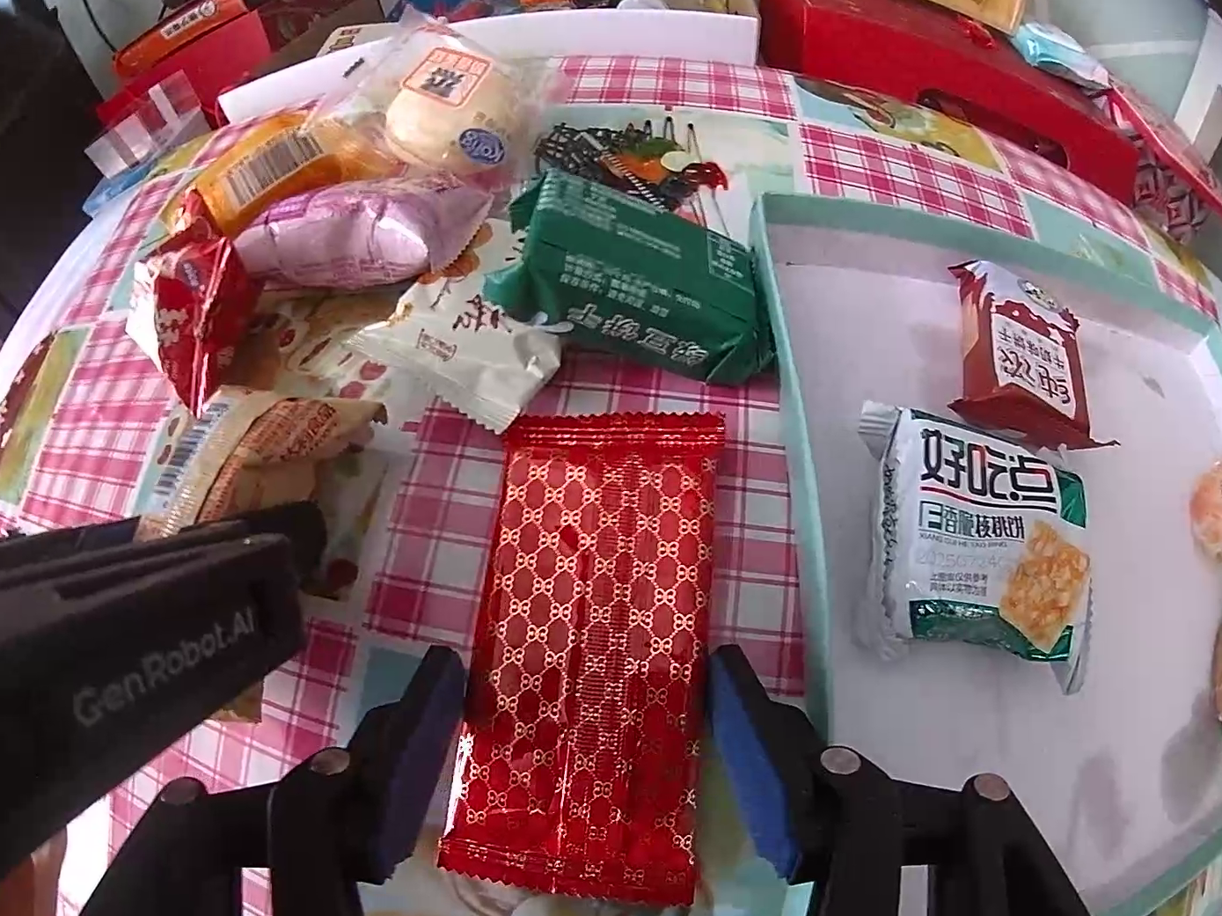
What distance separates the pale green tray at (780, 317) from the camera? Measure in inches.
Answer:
about 5.0in
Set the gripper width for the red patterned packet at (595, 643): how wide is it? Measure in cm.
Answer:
about 5.4cm
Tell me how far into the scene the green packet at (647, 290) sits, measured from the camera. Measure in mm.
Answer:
about 126mm
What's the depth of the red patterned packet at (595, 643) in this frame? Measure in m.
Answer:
about 0.122m
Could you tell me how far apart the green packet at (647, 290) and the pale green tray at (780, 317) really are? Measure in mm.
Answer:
about 35mm
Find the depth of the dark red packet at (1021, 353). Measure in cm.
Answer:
about 12.1cm
